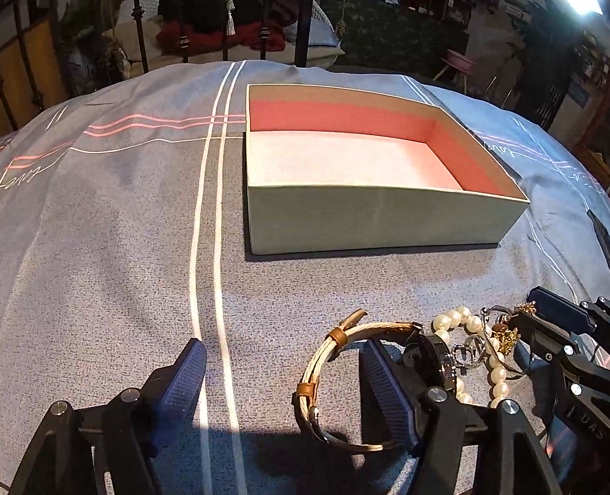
> What's the range from the camera to the open pale box at (375, 219)? In centimetres, please.
14.1
> Kindly provide the distance between pixel (116, 221) and the cream strap at (319, 359). In centimetres, please.
14.8
> Can you tell if pixel (357, 153) is closer to the camera than pixel (119, 174)? Answer yes or no.
no
> If you stretched a string from pixel (357, 153) straight to the open pale box at (375, 219), how long would it be? In centimetres, please.
11.5
> Let me know the depth of the cream strap at (319, 359). In centimetres, please.
9.9
> Am I right that pixel (346, 465) is closer to the camera than pixel (249, 252), or not? Answer yes or no.
yes
> Depth estimate for pixel (287, 65), please. In centimetres, please.
36.2
> camera-to-pixel (115, 95) minus camera-to-pixel (116, 221)? In centimetres, please.
12.8
